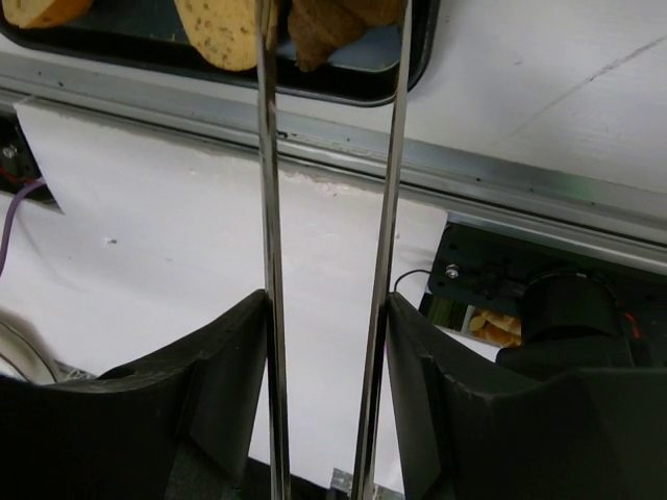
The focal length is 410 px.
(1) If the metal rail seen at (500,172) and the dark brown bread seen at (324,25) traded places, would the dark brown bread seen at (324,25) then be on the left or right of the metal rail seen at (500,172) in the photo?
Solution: right
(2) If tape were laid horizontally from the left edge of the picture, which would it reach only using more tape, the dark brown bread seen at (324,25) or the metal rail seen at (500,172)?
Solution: the metal rail
